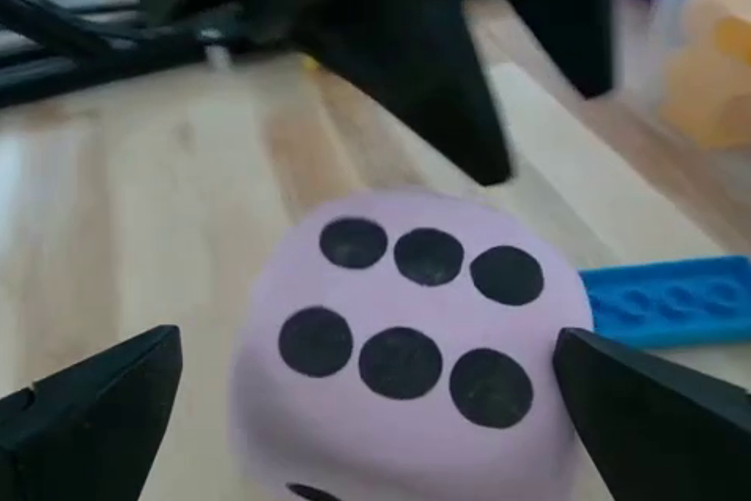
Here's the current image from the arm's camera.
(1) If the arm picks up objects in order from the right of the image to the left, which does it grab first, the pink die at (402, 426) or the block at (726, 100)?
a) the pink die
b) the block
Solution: b
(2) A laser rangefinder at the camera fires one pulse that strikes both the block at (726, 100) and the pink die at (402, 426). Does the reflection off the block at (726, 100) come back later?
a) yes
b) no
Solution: a
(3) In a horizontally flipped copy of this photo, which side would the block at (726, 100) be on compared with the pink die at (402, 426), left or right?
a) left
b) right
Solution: a
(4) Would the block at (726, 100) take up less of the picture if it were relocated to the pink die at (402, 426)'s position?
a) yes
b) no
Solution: b
